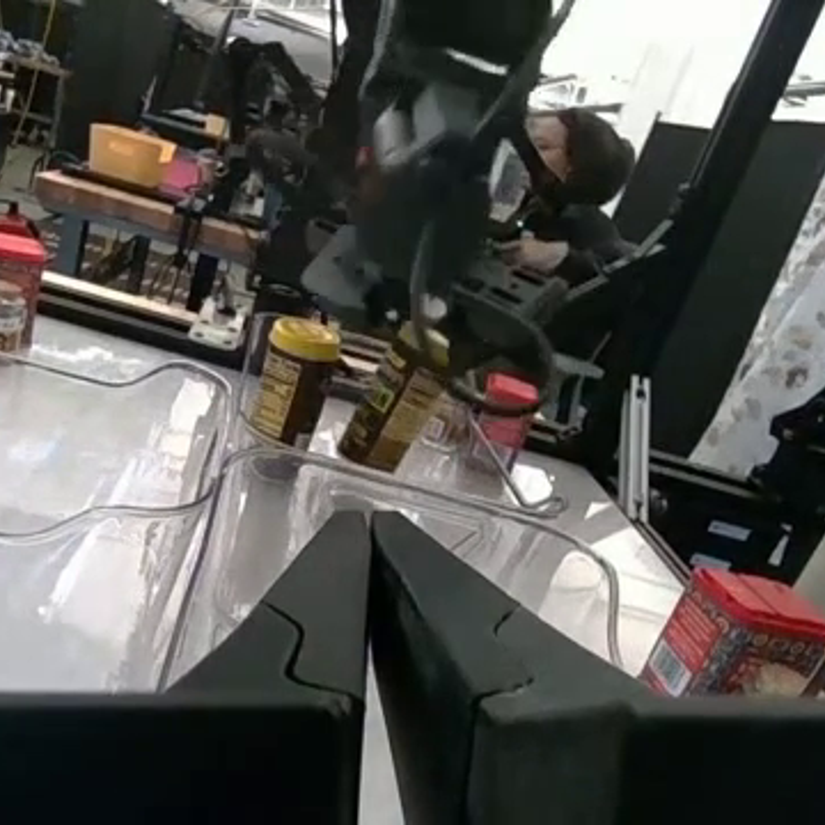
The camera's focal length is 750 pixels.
- Can you tell me which way the gripper should slide sideways to line up with the red-lidded boxy spice container near x=745, y=638?
- Right
- Which way in the image, up or down, should the robot move the red-lidded boxy spice container near x=745, y=638 to put it at the yellow lid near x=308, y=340?
- Up
- State whether the yellow lid lies to the right or left of the red-lidded boxy spice container near x=745, y=638 as seen in the image.
- Left
